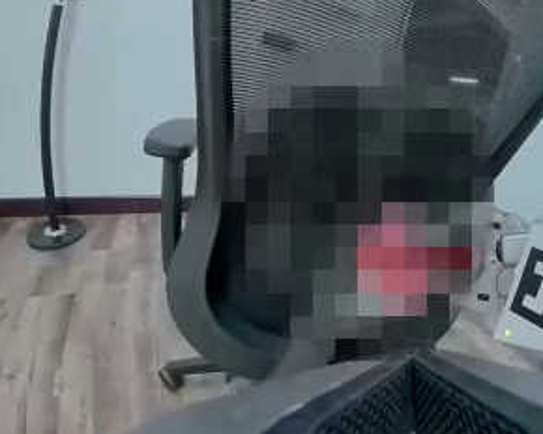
**Question:** Determine the additional camera distance of the spot at pixel (216,193) over the black office chair located at (401,6).
**Answer:** 11.2 centimeters

**Question:** The spot at pixel (205,128) — depth?
**Answer:** 29.7 centimeters

**Question:** What depth would a depth sensor at the camera report for the spot at pixel (229,356)?
**Answer:** 35.1 centimeters

**Question:** Measure the straight-line distance from the spot at pixel (461,302) to the black office chair located at (401,6).
**Answer:** 30.2 centimeters

**Question:** Answer this for the image: the spot at pixel (244,242) closer to the camera than the spot at pixel (461,302)?
**Answer:** no

**Question:** What's the straight distance from the spot at pixel (536,202) over to the spot at pixel (244,242)?
**Answer:** 118.4 centimeters

**Question:** The spot at pixel (274,150) to the spot at pixel (216,193), how far?
**Answer:** 7.8 centimeters

